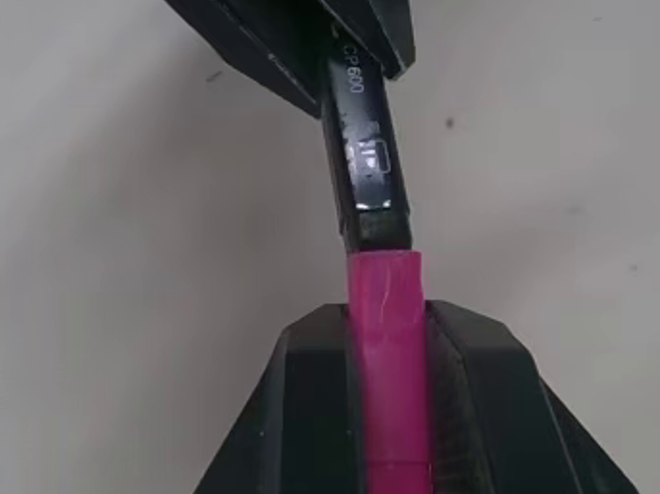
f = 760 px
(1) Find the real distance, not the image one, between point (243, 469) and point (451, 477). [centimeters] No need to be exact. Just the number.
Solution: 2
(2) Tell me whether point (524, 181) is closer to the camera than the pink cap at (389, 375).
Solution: No
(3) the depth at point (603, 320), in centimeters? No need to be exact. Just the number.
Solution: 14
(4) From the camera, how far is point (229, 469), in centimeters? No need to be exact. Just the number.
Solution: 7
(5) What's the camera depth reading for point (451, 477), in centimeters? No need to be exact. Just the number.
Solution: 8
